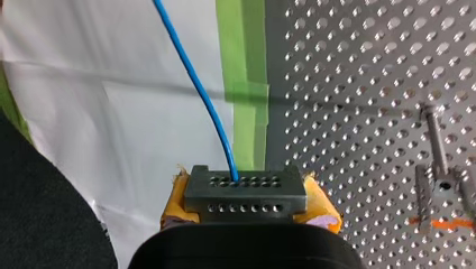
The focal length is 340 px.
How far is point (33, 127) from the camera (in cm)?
55.3
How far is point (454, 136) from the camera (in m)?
0.306
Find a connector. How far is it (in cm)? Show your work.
Pixel: (245, 191)
Opposite edges: (185, 193), (304, 193)
Apparent size = 304 - 185 = 119 px
Real size ≈ 4.0 cm
Distance from the camera = focal length · real size / apparent size = 340 · 4.0 / 119 = 11.4 cm
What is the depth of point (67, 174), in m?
0.587
